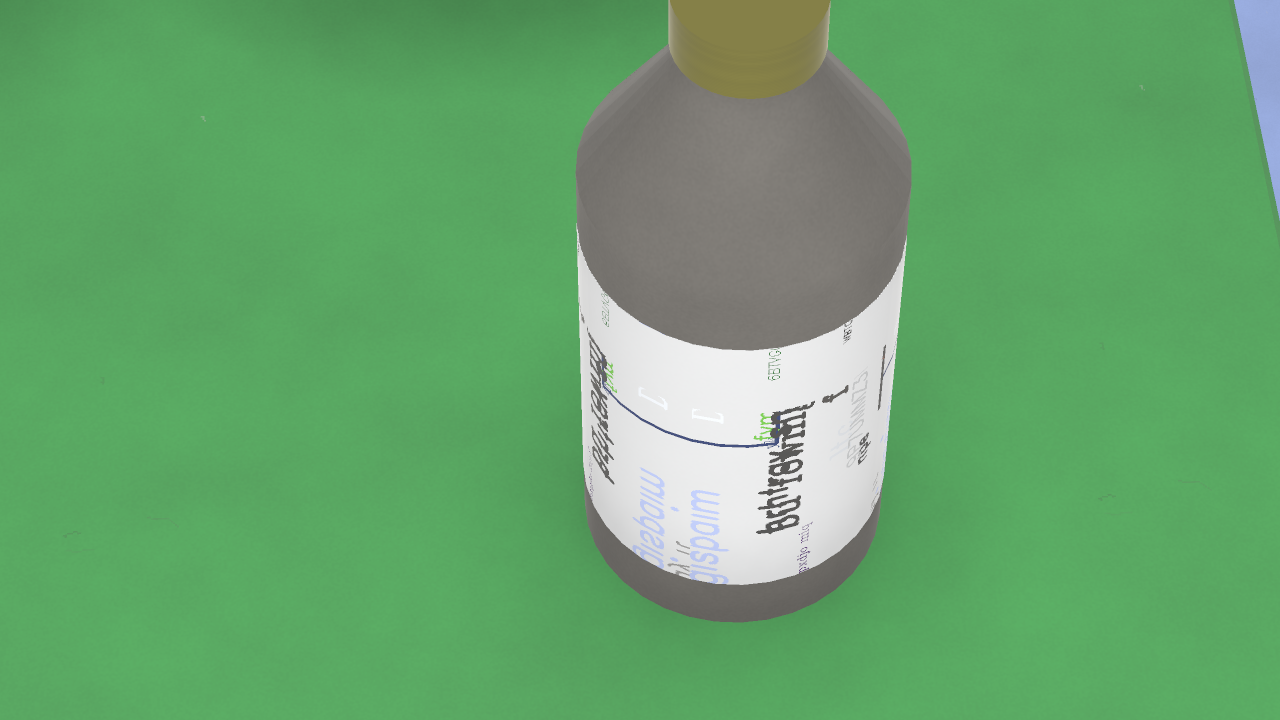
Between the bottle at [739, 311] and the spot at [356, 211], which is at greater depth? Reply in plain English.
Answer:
the spot at [356, 211]
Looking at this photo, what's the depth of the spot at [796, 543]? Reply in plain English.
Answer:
The camera is 69.5 cm from the spot at [796, 543].
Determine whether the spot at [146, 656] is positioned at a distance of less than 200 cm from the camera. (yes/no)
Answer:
yes
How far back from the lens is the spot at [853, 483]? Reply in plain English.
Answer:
I'd say 69.2 cm.
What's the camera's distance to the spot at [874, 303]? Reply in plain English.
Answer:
It's 64.6 cm away.
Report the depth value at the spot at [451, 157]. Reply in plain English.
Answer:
Around 79.7 cm.
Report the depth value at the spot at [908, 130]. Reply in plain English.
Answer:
Estimated at 80.2 cm.
